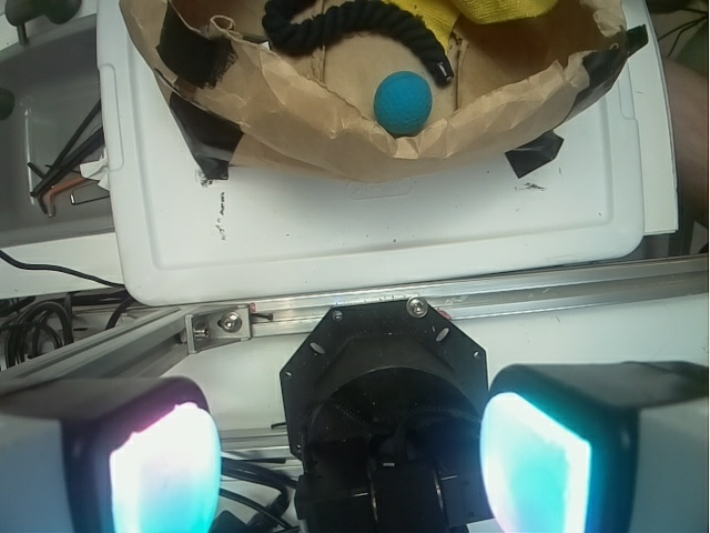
**Question:** Let me know the depth of the spot at 26,333. Reply in plain English.
**Answer:** 11 in or so.

**Question:** Work out how far the spot at 287,335 is from the spot at 527,354. Reply in plain English.
**Answer:** The distance is about 7 in.

**Question:** How far off is the spot at 191,171 from whoever took this picture? Reply in plain English.
**Answer:** Maybe 11 in.

